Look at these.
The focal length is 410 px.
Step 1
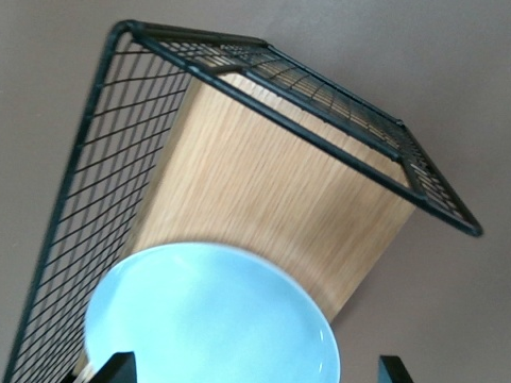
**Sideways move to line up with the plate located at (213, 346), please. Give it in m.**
left: 0.044m

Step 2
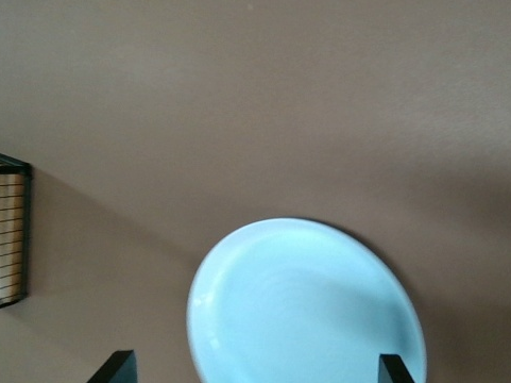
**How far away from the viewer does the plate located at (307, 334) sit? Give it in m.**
roughly 0.305m

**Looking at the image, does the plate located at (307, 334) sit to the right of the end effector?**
yes

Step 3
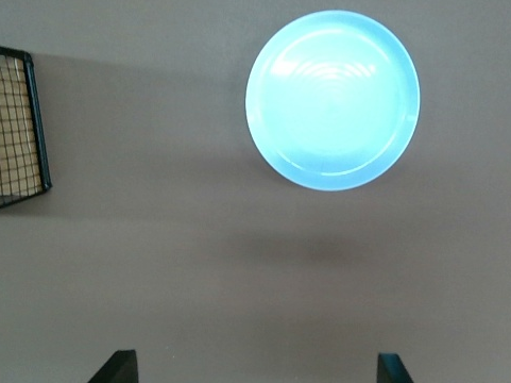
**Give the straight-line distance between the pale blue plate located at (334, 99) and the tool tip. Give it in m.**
roughly 0.346m

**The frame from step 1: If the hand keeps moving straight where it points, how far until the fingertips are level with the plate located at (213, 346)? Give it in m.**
roughly 0.135m

